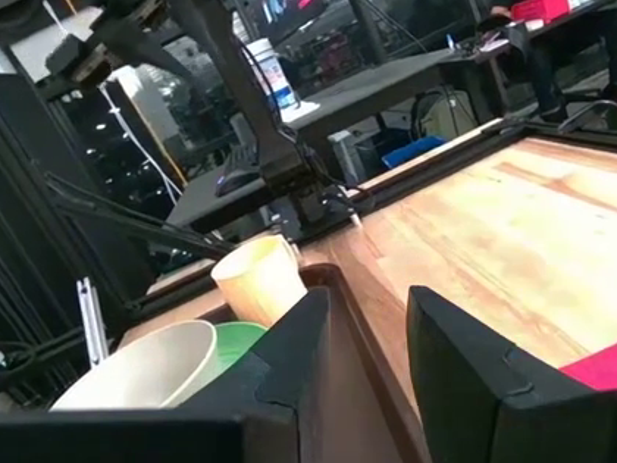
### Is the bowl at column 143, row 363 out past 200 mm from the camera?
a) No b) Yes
b

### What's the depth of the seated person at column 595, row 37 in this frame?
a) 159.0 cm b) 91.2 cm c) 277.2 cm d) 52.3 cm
c

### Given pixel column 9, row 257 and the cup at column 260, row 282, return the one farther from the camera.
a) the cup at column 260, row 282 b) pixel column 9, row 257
b

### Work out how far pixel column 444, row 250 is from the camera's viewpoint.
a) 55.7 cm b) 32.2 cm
a

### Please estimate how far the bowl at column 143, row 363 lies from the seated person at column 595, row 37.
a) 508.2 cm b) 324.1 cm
b

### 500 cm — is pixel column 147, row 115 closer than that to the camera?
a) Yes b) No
a

